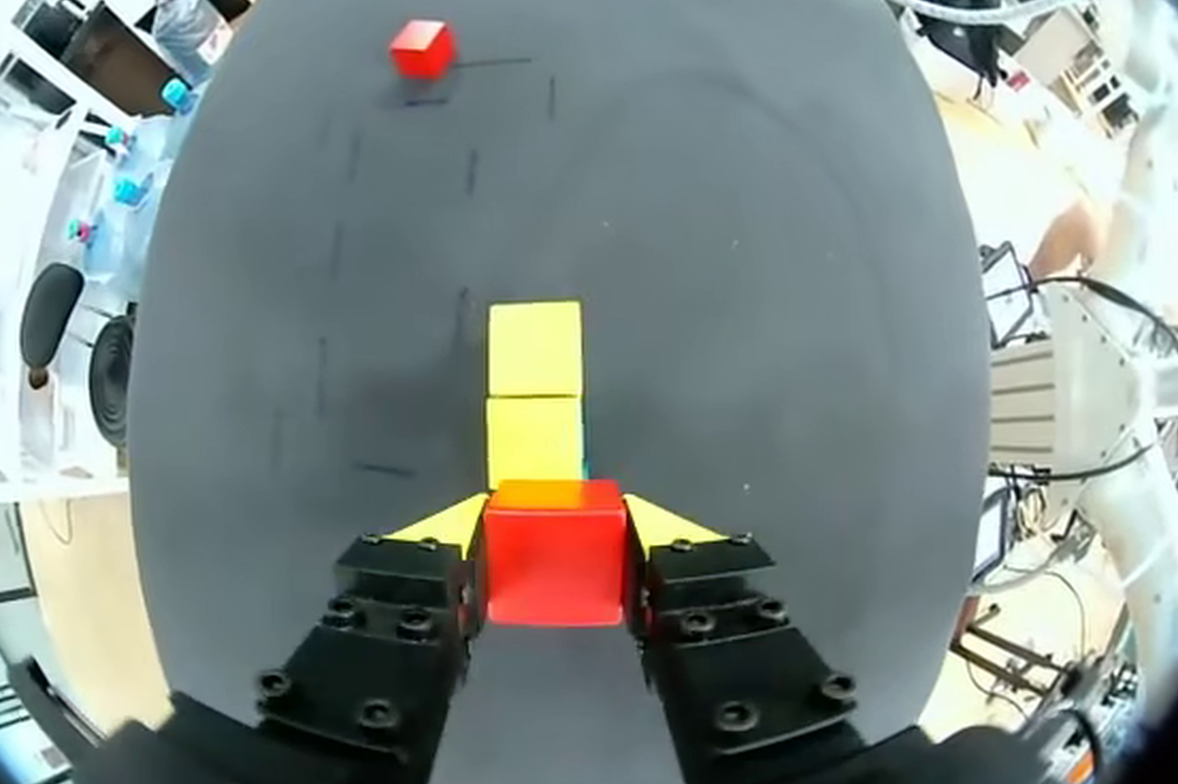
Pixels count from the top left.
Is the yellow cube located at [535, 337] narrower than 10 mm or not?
No.
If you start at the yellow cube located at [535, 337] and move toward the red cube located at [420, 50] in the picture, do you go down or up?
up
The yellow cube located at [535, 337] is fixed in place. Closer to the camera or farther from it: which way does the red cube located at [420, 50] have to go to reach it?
closer
